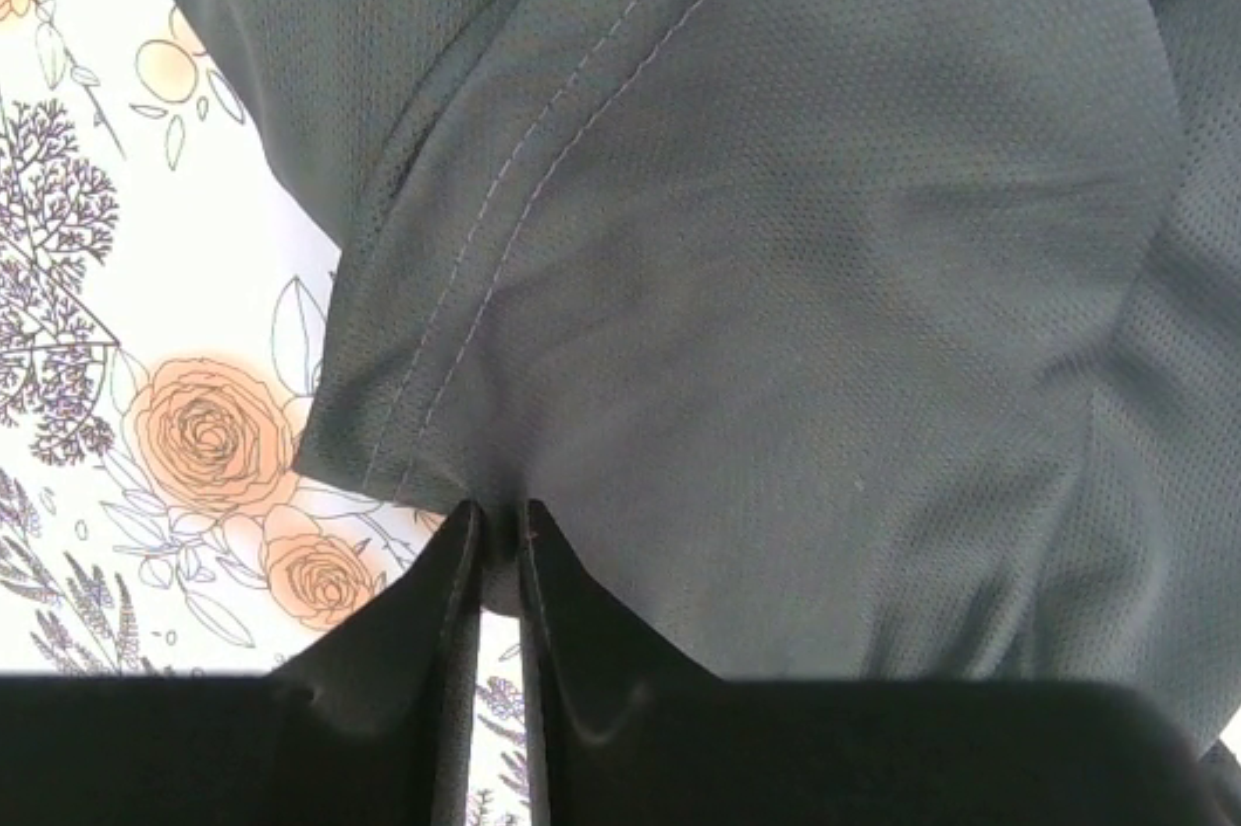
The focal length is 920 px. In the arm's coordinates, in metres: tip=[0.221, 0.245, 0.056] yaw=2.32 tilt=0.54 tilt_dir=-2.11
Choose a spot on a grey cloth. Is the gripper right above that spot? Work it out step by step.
Grey cloth: pixel (783, 186)
Spot straight below the gripper: (513, 479)
Offset right in the image ≈ 0.040 m
Offset up in the image ≈ 0.053 m
Image right, in the arm's axes = (cos(yaw), sin(yaw)) = (cos(2.32), sin(2.32)) = (-0.681, 0.732)
Image up, in the arm's axes = (-sin(yaw), cos(yaw)) = (-0.732, -0.681)
Move = offset right × image right + offset up × image up = 0.040 × (-0.681, 0.732) + 0.053 × (-0.732, -0.681) = (-0.066, -0.007) m
Goal = tip + move = (0.221, 0.245) + (-0.066, -0.007) = (0.155, 0.238) m
Length of the move = √((-0.066)² + (-0.007)²) = 0.066 m
Lined up (within 0.02 m)? 0.066 ≥ 0.02, so no
